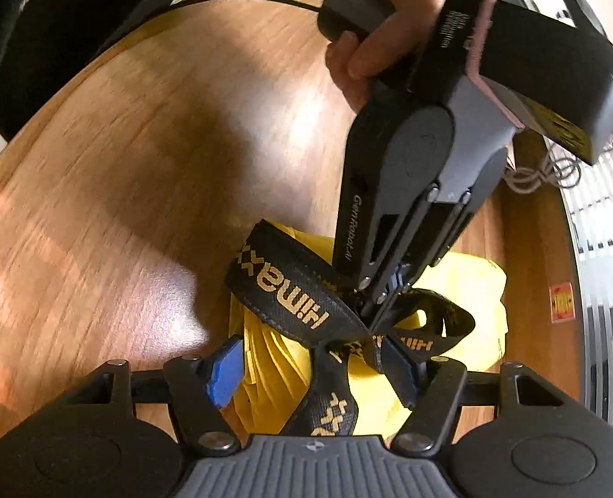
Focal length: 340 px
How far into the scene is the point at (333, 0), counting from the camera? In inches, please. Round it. The depth is 6 in.
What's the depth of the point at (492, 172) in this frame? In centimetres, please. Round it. It's 14 cm away.
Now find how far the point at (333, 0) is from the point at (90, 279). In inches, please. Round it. About 7 in apart.
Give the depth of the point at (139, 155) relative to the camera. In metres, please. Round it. Its depth is about 0.16 m.
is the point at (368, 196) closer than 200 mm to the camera Yep
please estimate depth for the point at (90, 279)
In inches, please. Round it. Depth: 5 in.
